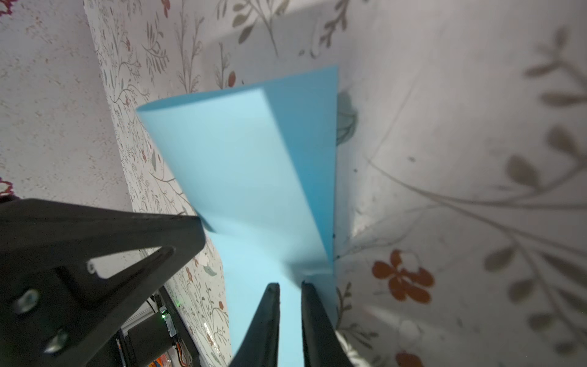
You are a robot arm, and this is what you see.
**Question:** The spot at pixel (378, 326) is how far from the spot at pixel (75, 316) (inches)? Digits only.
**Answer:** 5.1

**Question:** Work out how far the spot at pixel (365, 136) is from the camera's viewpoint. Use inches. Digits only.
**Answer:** 2.5

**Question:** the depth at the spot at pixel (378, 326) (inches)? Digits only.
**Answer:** 2.9

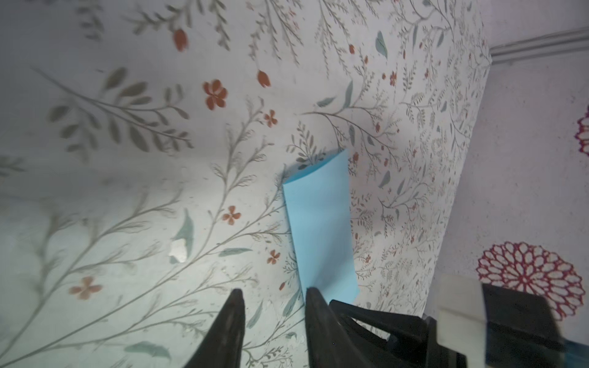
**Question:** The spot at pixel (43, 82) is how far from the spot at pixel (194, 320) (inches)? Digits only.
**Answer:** 6.2

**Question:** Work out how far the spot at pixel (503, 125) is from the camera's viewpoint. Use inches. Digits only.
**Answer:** 22.1

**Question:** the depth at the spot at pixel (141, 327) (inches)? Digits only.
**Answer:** 5.2

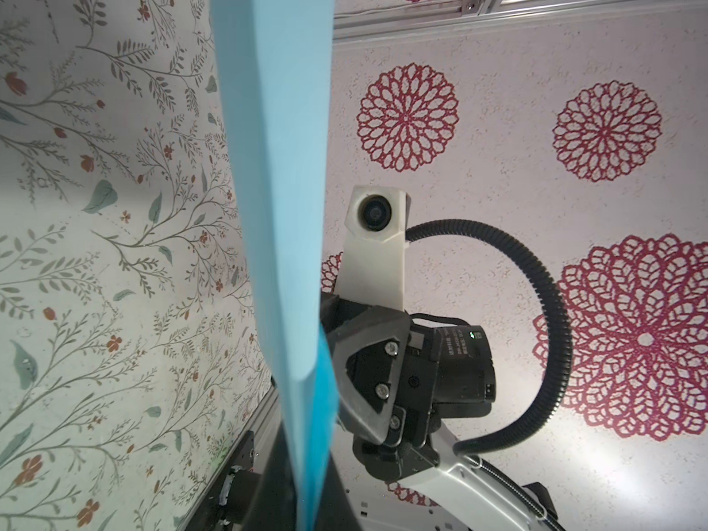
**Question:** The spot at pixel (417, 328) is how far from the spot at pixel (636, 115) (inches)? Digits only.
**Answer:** 28.9

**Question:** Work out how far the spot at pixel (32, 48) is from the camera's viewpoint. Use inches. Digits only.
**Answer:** 6.0

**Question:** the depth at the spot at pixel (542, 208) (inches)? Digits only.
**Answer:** 26.9

